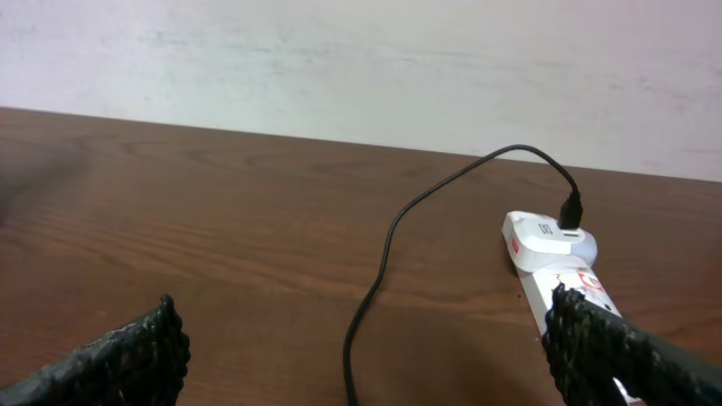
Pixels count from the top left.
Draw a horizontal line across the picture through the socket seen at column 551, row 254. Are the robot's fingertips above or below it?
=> below
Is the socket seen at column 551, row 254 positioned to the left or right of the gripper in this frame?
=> right
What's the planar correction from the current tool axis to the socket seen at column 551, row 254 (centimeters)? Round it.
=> 17 centimetres to the right / 10 centimetres down
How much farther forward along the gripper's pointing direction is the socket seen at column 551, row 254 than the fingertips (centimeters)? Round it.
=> ~20 centimetres
